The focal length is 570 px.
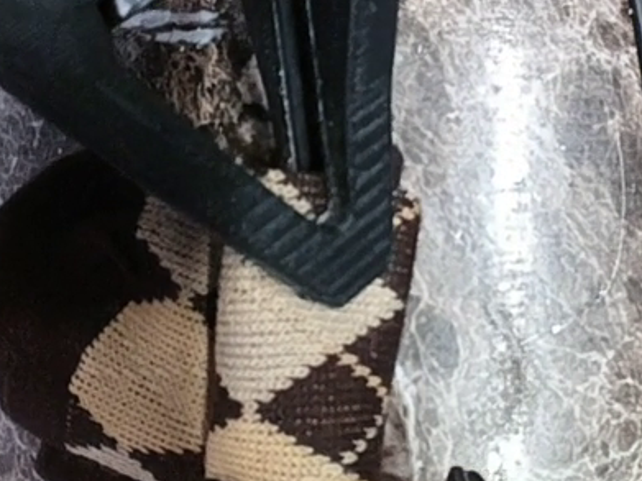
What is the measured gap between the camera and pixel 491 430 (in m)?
0.120

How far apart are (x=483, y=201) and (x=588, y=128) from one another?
0.110ft

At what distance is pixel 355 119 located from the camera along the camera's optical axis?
84mm

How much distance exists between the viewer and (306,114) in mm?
92

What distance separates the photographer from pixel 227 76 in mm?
129

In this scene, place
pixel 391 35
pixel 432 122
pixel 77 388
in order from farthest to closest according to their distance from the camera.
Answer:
pixel 432 122, pixel 77 388, pixel 391 35

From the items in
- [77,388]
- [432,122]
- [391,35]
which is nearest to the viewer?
[391,35]

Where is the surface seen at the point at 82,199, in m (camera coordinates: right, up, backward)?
(-0.051, 0.008, -0.114)

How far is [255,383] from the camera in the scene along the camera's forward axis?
9.1 centimetres

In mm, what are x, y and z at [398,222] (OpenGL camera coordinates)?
(14, 3, -102)

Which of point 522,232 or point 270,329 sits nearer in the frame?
point 270,329

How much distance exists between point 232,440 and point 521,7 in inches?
4.72

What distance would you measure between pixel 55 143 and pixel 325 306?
0.273ft

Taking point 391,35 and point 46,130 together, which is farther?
point 46,130

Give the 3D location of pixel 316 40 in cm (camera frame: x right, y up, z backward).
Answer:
(-0.1, 3.0, -8.1)

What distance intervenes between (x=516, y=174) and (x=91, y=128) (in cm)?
9.7

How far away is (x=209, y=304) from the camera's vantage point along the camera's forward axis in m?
0.109

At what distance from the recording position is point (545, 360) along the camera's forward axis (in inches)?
4.77

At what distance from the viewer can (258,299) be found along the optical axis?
94 mm

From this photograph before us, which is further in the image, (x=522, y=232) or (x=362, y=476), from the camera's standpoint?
(x=522, y=232)

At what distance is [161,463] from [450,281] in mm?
73

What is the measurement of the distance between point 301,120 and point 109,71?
0.135 feet

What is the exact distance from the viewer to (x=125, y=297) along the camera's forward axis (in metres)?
0.109
